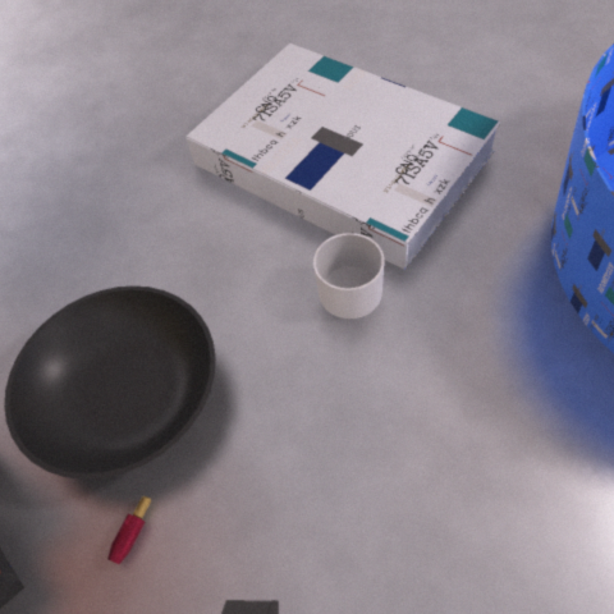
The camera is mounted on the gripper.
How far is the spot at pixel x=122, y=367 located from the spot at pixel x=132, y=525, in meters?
0.096 m
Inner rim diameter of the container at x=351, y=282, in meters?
0.039 m
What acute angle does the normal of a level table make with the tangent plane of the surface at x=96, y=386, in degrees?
90 deg
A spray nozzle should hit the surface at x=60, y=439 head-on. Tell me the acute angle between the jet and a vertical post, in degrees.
42 deg
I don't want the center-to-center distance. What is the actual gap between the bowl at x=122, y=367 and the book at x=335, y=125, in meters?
0.106 m
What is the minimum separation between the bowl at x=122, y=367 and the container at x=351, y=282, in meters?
0.069 m
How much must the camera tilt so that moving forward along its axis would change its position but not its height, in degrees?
57 deg
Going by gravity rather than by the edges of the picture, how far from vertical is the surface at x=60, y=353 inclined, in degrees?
44 deg
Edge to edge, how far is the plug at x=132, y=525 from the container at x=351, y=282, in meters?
0.148 m
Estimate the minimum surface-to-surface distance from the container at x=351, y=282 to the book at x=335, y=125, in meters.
0.012 m
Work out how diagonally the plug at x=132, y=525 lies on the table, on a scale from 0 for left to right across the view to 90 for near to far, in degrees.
68 deg
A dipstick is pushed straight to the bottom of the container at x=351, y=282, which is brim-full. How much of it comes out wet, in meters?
0.031 m
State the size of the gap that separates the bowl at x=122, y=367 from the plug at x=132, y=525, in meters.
0.017 m
